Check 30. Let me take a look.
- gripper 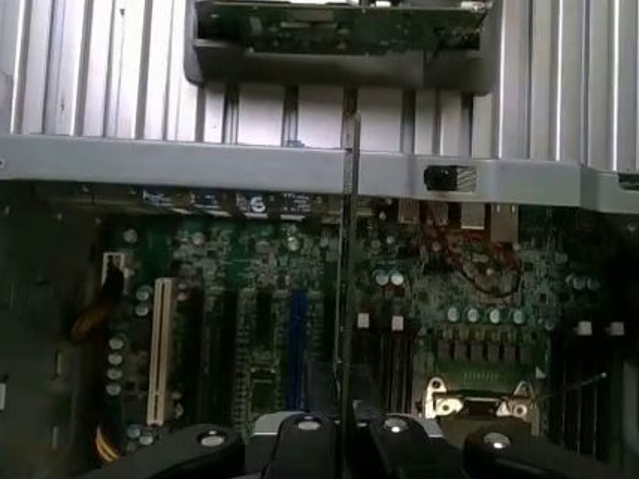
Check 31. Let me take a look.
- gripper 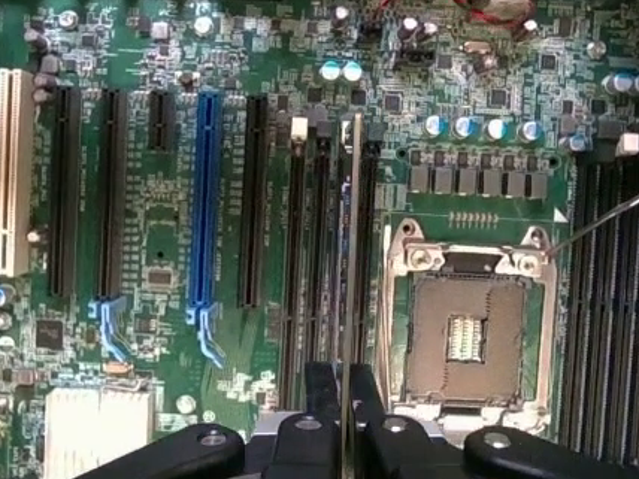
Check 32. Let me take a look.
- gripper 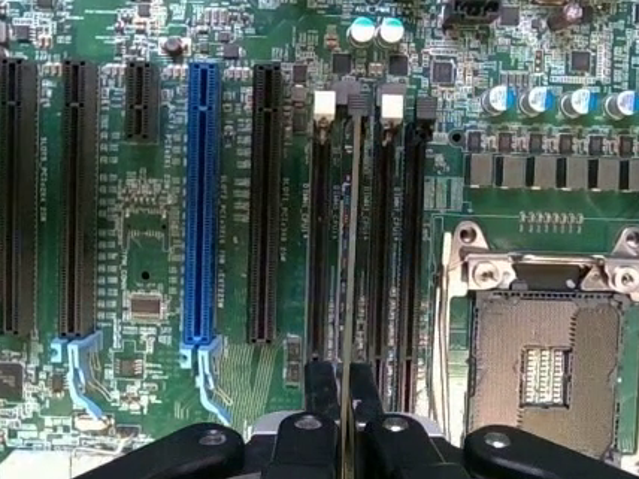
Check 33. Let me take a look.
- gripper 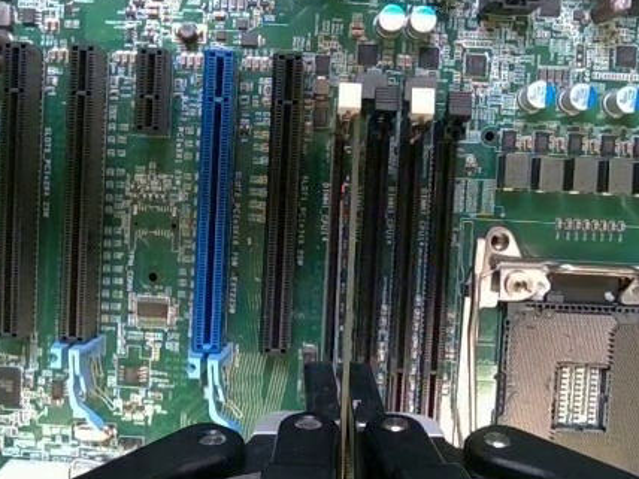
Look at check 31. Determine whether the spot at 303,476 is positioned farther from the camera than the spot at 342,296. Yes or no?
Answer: No.
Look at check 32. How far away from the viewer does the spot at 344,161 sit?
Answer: About 19.3 centimetres.
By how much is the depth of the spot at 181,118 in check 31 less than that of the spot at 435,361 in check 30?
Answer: 12.3 centimetres.
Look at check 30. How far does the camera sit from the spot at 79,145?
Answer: About 21.0 centimetres.
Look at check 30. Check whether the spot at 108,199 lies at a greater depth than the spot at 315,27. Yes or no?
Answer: No.
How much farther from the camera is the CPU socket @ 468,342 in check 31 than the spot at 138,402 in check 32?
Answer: 6.4 centimetres.
